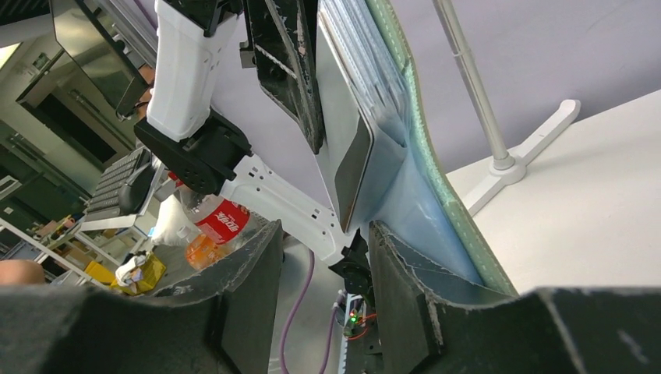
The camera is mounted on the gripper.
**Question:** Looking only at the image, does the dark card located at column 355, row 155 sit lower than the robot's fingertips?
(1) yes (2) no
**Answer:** (2) no

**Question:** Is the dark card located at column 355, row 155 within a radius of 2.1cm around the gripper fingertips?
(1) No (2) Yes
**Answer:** (1) No

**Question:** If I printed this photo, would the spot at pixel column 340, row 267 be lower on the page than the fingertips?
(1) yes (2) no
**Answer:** (1) yes

